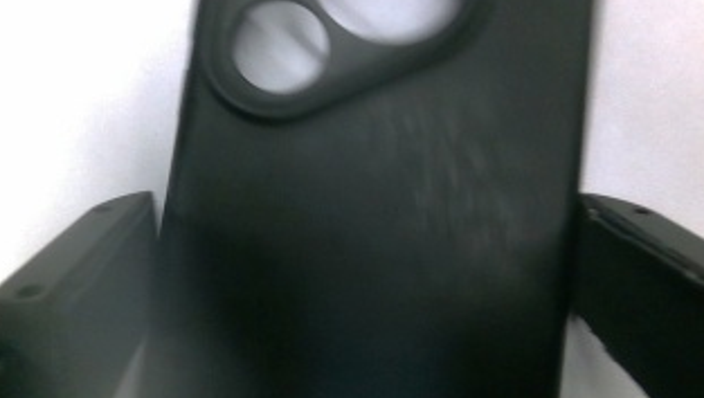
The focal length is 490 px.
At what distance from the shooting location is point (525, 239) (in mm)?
88

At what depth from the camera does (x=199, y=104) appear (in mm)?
85

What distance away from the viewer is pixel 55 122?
100 mm

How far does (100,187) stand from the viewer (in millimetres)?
101

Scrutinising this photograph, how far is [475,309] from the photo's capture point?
87mm

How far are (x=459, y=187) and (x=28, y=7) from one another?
0.099 metres

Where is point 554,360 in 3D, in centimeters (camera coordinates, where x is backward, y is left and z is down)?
(-8.8, -3.5, 2.8)

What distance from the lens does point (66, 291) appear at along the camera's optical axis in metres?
0.060

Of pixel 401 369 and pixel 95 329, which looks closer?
pixel 95 329

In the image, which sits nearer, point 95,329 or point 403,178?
point 95,329

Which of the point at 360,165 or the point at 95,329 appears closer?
the point at 95,329

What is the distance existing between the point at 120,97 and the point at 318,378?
71 mm

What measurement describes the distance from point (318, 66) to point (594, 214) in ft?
0.175

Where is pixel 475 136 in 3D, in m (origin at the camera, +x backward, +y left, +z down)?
(-0.087, -0.021, -0.011)

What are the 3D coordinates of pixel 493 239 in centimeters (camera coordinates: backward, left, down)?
(-8.7, -2.4, 0.7)

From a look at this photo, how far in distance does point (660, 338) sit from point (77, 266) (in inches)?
3.25

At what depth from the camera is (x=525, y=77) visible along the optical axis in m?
0.087

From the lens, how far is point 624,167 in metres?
0.107

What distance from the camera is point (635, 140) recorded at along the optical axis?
0.352ft

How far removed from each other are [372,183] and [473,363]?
36mm

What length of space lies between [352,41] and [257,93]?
1.9cm
